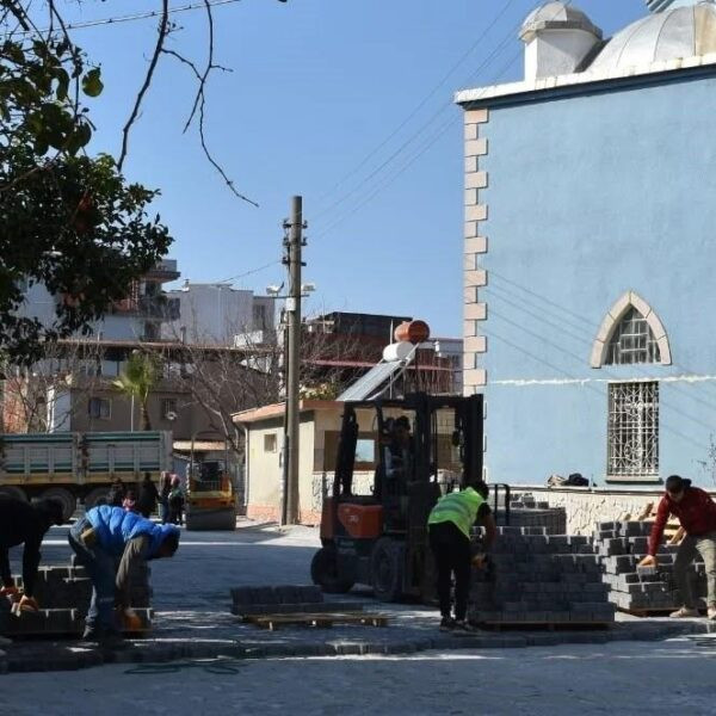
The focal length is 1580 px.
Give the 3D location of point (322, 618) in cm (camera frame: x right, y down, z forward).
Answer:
(-35, 257, 1559)

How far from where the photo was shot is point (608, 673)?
12367mm

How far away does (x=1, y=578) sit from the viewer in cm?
1359

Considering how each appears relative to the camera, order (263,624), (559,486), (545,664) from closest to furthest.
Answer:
(545,664), (263,624), (559,486)

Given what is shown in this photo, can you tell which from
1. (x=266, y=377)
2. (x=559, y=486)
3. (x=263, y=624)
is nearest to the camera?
(x=263, y=624)

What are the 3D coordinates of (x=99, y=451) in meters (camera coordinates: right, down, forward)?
(-7.44, 2.70, 45.59)

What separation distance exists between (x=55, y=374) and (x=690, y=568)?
50230mm

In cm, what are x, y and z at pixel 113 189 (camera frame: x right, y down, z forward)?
(-237, -164, 1539)

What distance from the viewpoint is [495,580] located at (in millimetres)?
15648

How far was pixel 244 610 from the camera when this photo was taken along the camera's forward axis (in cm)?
1628

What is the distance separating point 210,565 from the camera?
83.9 ft

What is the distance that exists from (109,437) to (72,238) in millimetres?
31264

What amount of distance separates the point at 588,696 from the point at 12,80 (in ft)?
18.9

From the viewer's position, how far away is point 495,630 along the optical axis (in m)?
15.5

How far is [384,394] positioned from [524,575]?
1475cm

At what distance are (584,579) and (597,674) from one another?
3.68 m

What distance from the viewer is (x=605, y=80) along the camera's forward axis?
28141 millimetres

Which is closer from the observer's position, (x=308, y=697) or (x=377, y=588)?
(x=308, y=697)

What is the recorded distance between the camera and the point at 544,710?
10430 millimetres

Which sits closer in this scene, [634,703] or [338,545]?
[634,703]

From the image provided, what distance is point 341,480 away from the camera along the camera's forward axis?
20312 millimetres

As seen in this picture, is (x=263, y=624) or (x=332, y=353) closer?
(x=263, y=624)

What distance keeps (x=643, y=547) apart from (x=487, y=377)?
11.7m
